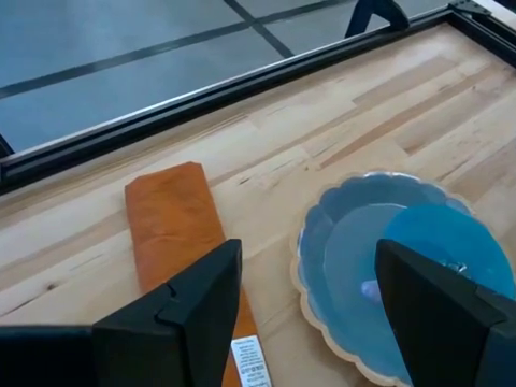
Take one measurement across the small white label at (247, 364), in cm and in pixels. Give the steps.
Real span ≈ 2.0 cm
Edge pixels: (238, 367), (263, 360)
Span in pixels = sqrt((263 - 238)^2 + (367 - 360)^2) = 26 px
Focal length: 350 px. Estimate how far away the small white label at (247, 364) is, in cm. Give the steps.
Distance = focal length * real span / span in pixels = 350 * 2.0 / 26 = 26.9 cm
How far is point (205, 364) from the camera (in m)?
0.071
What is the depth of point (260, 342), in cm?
28.9
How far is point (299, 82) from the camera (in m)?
0.487
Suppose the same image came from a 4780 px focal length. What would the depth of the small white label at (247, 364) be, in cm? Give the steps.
Distance = focal length * real span / span in pixels = 4780 * 2.0 / 26 = 367.7 cm
